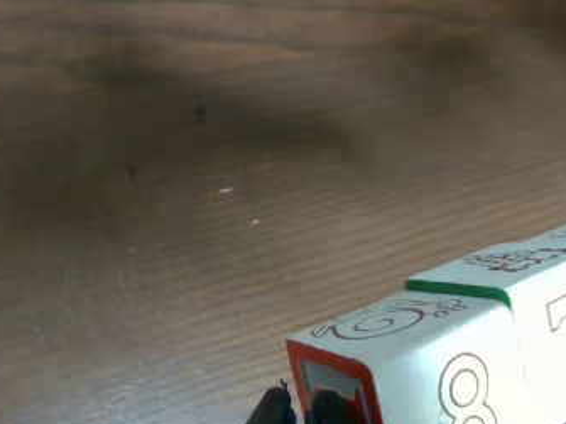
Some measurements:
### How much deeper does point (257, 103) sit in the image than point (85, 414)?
4.2 centimetres

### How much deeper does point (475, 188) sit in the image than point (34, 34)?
4.9 centimetres

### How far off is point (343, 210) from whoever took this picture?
24.5 centimetres

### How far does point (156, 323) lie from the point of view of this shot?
21.3 centimetres

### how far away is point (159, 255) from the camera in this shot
21.8 centimetres

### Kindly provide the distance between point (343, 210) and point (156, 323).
9.4 centimetres

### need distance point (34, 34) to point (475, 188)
20.7 centimetres

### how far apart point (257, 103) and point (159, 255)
7.8 centimetres

